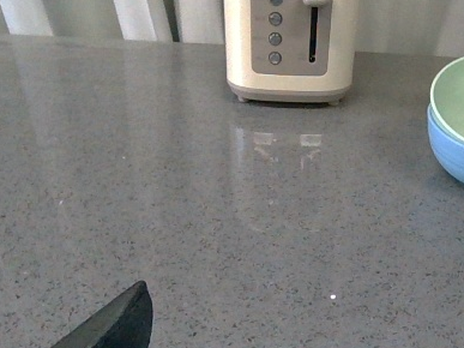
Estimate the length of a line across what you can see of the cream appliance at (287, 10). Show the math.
Actual size ≈ 14.4 cm
Opposite edges: (224, 9), (357, 12)
Size in pixels = √((357 − 224)² + (12 − 9)²) = 133 px
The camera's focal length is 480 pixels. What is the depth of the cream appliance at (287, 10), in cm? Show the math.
Distance = focal length × actual size / size in pixels = 480 × 14.4 / 133 = 52.0 cm
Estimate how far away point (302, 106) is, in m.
0.588
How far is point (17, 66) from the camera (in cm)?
67.9
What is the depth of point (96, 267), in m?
0.327
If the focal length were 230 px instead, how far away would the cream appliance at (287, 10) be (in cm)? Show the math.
Distance = focal length × actual size / size in pixels = 230 × 14.4 / 133 = 24.9 cm
